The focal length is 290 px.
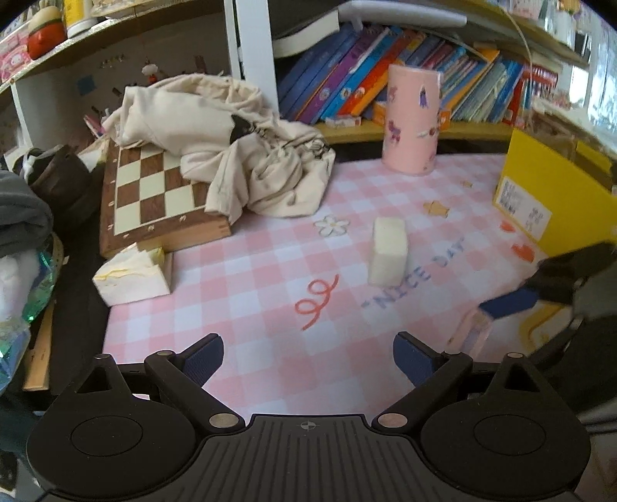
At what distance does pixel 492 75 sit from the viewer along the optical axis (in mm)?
460

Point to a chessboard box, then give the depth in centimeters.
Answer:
[154, 197], 27.5 centimeters

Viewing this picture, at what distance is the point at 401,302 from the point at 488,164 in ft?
1.339

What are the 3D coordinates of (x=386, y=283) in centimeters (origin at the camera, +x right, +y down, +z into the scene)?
(6.9, 1.5, 25.3)

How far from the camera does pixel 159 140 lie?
23.6cm

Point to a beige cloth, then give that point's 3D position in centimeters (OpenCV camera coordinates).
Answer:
(235, 154), at (-7.3, -11.0, 26.1)

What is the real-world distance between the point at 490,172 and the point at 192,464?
0.563 metres

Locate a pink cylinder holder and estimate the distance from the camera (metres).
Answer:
(413, 121), 0.352 metres

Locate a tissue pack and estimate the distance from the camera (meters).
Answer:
[133,276], 0.237 meters

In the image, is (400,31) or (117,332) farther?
(400,31)

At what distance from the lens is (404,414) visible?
6.2 centimetres

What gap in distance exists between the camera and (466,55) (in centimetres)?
41.9

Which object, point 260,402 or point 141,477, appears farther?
point 260,402

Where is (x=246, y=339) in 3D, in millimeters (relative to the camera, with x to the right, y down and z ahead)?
(-51, 59, 223)

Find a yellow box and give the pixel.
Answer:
(552, 200)

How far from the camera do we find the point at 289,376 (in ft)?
0.654

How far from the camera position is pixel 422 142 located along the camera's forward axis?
37.1cm

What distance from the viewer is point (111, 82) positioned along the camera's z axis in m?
0.439

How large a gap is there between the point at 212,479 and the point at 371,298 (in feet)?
0.719

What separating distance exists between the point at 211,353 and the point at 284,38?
0.422 meters

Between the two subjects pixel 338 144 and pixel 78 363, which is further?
pixel 338 144

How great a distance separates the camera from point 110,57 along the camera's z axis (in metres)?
0.402
